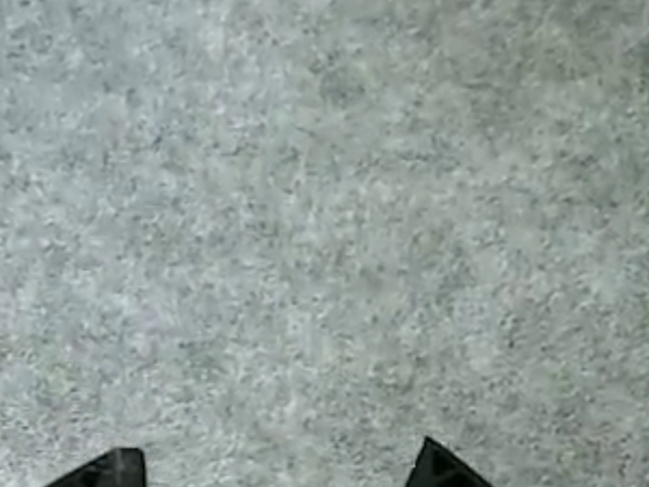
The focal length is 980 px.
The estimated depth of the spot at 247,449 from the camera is 242 mm.
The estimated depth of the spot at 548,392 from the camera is 246 mm.
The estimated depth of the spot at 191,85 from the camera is 213 mm.
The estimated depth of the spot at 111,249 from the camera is 222 mm.
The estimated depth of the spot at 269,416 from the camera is 240 mm.
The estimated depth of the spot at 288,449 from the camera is 244 mm.
